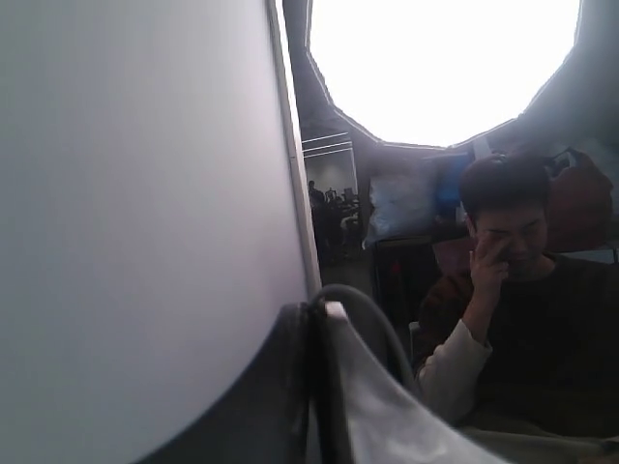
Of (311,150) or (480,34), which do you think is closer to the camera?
(480,34)

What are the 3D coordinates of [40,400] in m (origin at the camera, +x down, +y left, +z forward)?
(0.229, 0.321, 0.578)

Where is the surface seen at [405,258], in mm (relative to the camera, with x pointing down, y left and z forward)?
(279, -566, 2744)

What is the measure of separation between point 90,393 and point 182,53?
62.8 cm

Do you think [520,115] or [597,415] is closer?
[597,415]

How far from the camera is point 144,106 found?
0.812 metres

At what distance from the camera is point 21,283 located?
0.570m

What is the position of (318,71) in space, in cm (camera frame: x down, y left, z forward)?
(-50.1, -4.0, 171.4)

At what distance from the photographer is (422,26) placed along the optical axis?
153.2cm

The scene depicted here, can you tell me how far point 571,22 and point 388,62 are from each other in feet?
1.773

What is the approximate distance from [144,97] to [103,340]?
15.81 inches

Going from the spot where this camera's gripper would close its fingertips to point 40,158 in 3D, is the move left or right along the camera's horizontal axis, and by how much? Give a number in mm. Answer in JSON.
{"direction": "left", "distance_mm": 342}

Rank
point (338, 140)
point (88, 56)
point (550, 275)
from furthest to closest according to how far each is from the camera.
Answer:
point (338, 140), point (550, 275), point (88, 56)

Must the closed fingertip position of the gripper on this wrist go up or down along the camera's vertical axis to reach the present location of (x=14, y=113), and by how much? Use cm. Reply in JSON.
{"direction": "up", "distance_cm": 14.9}

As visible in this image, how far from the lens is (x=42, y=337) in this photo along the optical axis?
588mm

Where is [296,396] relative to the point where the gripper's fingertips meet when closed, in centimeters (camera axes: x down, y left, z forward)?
(-0.2, 0.3, -4.2)

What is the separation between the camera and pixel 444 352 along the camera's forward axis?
110.1cm

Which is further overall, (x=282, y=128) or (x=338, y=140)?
(x=338, y=140)

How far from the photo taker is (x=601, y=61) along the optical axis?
3288mm

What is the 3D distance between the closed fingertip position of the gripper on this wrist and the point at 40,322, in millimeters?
582

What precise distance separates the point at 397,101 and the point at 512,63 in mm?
372

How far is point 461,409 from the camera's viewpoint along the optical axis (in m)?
1.103

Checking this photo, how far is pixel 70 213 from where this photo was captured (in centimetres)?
64.4

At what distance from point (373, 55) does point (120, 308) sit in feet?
4.055

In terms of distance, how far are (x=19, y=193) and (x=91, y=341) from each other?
220mm

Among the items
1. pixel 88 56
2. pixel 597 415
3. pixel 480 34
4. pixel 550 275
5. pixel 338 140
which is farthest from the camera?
pixel 338 140

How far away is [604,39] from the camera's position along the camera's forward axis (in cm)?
321.5
